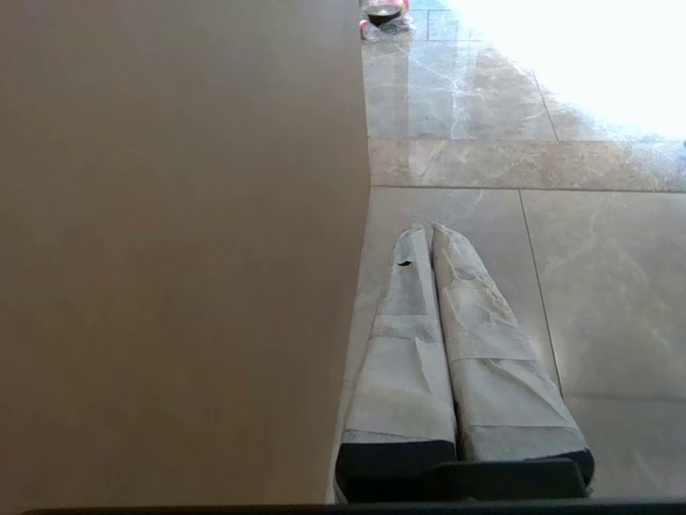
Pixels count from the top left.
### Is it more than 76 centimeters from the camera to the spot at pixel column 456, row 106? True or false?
true

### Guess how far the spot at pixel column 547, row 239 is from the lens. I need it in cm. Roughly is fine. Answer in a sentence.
Looking through the camera, the spot at pixel column 547, row 239 is about 109 centimeters away.

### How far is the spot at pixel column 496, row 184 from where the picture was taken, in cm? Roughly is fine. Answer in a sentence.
The distance from the camera to the spot at pixel column 496, row 184 is 126 centimeters.

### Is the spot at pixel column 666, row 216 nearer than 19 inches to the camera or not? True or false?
false

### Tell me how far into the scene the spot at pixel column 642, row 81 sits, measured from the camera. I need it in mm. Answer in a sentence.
In camera coordinates, the spot at pixel column 642, row 81 has a depth of 1635 millimeters.

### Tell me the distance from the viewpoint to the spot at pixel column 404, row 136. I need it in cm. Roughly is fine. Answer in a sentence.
The spot at pixel column 404, row 136 has a depth from the camera of 147 centimeters.

